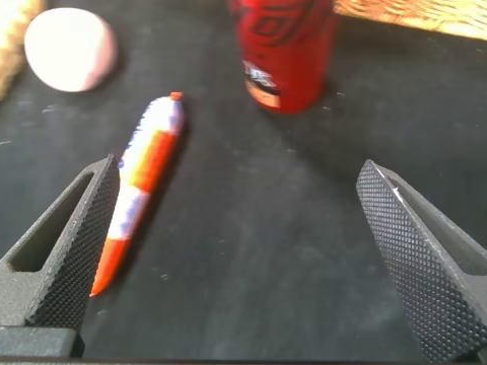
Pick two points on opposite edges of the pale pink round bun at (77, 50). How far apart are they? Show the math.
Real size ≈ 7.6 cm
Edge pixels: (25, 50), (117, 50)
Size in pixels = 117 - 25 = 92 px
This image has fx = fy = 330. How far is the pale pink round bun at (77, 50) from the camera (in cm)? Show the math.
Distance from the camera = focal length * real size / size in pixels = 330 * 7.6 / 92 = 27.3 cm
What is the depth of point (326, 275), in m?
0.230
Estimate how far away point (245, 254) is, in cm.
24.5
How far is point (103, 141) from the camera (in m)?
0.288
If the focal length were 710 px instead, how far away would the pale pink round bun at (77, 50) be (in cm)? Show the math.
Distance from the camera = focal length * real size / size in pixels = 710 * 7.6 / 92 = 58.7 cm
